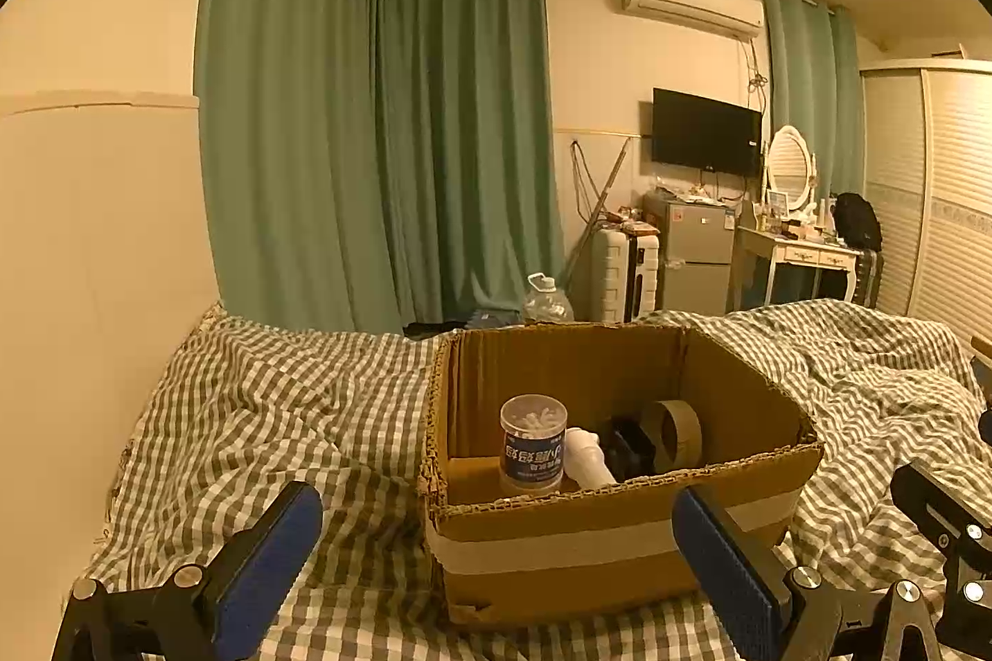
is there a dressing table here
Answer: Yes
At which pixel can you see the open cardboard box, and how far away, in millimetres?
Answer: (x=603, y=542), 215 mm
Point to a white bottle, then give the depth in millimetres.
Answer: (x=587, y=461), 399 mm
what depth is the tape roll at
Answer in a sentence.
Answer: The depth is 381 mm.
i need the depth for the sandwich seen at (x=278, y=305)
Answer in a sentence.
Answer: I don't see the sandwich anywhere in the frame.
